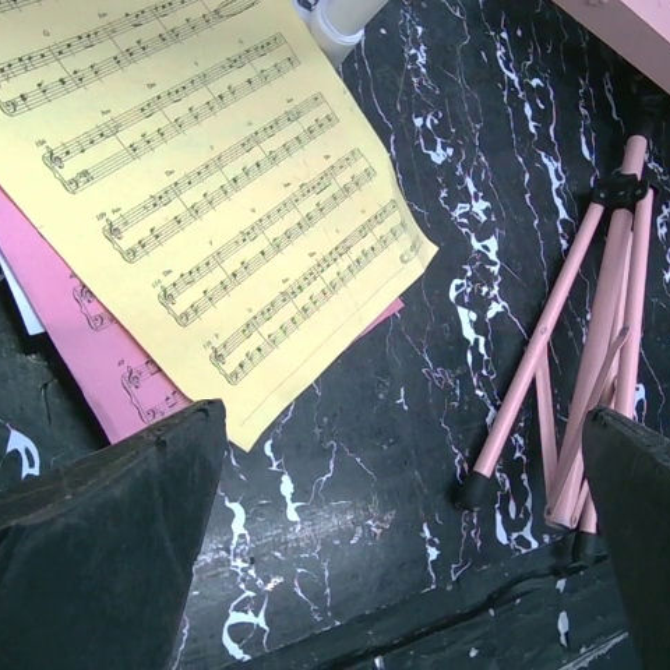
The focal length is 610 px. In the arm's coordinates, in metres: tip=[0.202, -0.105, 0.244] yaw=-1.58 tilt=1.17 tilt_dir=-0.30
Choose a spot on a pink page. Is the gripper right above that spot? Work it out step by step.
Pink page: at (131, 394)
Going straight down, the gripper lands at: (174, 440)
Offset right in the image ≈ -0.029 m
Offset up in the image ≈ 0.021 m
Image right, in the arm's axes = (cos(yaw), sin(yaw)) = (cos(-1.58), sin(-1.58)) = (-0.009, -1.000)
Image up, in the arm's axes = (-sin(yaw), cos(yaw)) = (1.000, -0.009)
Move = offset right · image right + offset up · image up = -0.029 · (-0.009, -1.000) + 0.021 · (1.000, -0.009) = (0.021, 0.029) m
New position = tip + move = (0.202, -0.105) + (0.021, 0.029) = (0.223, -0.076) m
Distance to move = √(0.021² + 0.029²) = 0.036 m
Lined up (within 0.02 m)? 0.036 ≥ 0.02, so no
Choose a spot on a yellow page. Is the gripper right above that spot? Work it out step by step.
Yellow page: at (161, 122)
Going straight down, the gripper lands at: (174, 440)
Offset right in the image ≈ -0.029 m
Offset up in the image ≈ 0.167 m
Image right, in the arm's axes = (cos(yaw), sin(yaw)) = (cos(-1.58), sin(-1.58)) = (-0.009, -1.000)
Image up, in the arm's axes = (-sin(yaw), cos(yaw)) = (1.000, -0.009)
Move = offset right · image right + offset up · image up = -0.029 · (-0.009, -1.000) + 0.167 · (1.000, -0.009) = (0.167, 0.027) m
New position = tip + move = (0.202, -0.105) + (0.167, 0.027) = (0.369, -0.078) m
Distance to move = √(0.167² + 0.027²) = 0.169 m
Lined up (within 0.02 m)? 0.169 ≥ 0.02, so no
